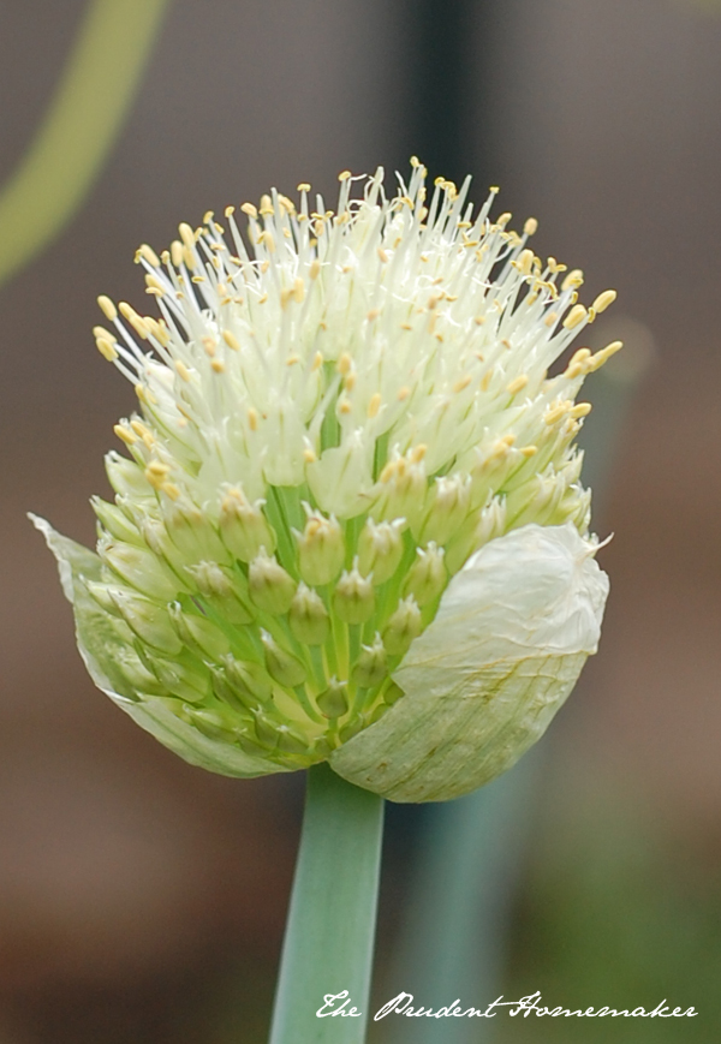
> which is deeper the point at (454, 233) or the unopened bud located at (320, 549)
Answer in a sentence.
It would be the point at (454, 233).
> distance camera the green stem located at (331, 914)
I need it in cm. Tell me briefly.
Somewhere near 12.3 cm.
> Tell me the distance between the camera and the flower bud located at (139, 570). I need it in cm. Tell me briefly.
Somewhere near 13.0 cm.
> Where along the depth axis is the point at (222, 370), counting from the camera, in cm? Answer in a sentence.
I'd say 12.5 cm.
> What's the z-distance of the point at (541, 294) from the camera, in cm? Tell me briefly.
13.9 cm from the camera.
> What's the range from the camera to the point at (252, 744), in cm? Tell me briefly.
Close to 12.5 cm.
